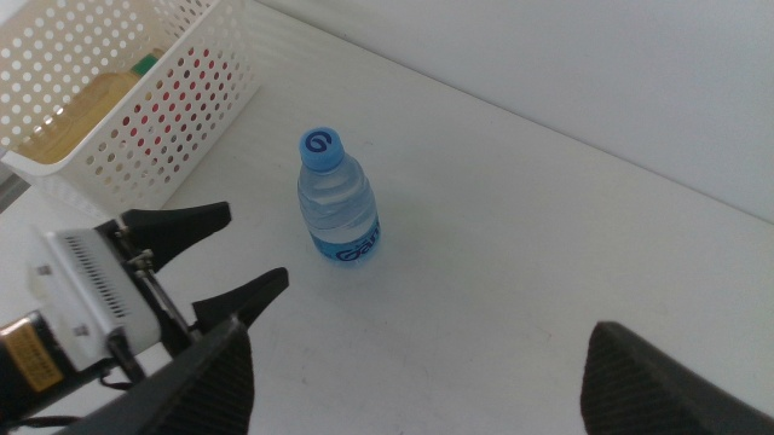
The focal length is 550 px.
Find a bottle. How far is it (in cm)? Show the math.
Location: (336, 199)
Opposite edges: (301, 207), (369, 185)
Span in the image = √((369 - 301)² + (207 - 185)²) = 71 px
Physical span ≈ 6.0 cm
Distance from the camera = focal length · physical span / span in the image = 550 · 6.0 / 71 = 46.5 cm
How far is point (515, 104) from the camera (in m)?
0.61
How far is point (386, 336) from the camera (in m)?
0.50
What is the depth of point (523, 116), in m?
0.61
